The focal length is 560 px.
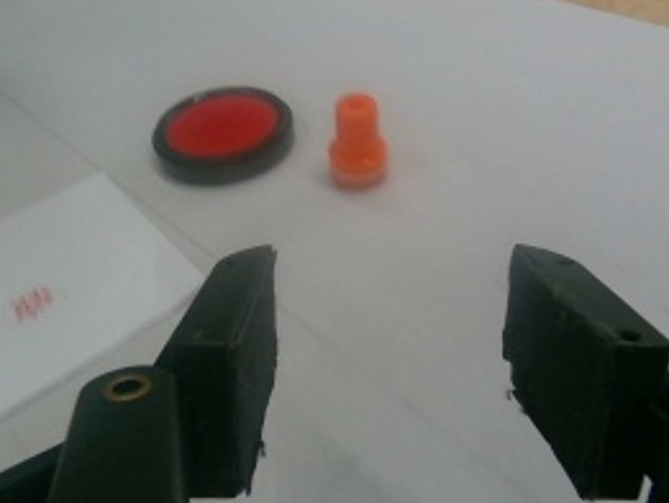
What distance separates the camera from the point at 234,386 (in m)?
0.072

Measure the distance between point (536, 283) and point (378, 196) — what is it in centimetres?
16.1

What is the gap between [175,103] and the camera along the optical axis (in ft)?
1.047

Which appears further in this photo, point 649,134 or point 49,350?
point 649,134

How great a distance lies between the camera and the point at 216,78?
0.336m

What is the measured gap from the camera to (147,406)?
2.52 inches

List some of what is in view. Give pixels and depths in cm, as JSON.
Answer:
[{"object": "orange stamp", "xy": [357, 144], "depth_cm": 24.8}]

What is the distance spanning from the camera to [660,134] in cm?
26.1

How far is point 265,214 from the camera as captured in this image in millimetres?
245

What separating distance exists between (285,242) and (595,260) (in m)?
0.122

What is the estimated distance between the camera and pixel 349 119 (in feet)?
0.799

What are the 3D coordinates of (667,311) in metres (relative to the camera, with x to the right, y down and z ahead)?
(0.116, 0.021, 0.191)

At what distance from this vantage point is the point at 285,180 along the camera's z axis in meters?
0.260

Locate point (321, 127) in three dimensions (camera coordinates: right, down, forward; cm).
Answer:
(-0.7, -6.4, 29.0)

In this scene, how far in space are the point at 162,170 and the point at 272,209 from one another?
6.6 cm

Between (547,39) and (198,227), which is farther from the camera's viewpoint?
(547,39)

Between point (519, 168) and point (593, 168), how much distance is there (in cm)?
3.3

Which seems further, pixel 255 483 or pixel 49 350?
pixel 49 350
